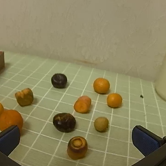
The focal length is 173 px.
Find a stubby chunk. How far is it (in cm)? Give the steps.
Location: (77, 147)
Edges: (67, 146), (87, 149)
Apparent span = sqrt((87 - 67)^2 + (149 - 146)^2) = 20 px
Actual span ≈ 3.0 cm
Distance from the camera = focal length * actual span / apparent span = 173 * 3.0 / 20 = 25.9 cm
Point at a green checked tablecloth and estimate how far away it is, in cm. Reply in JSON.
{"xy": [145, 110], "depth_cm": 38.2}
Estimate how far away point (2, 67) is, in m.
0.480
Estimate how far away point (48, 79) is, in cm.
45.3
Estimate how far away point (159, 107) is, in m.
0.400
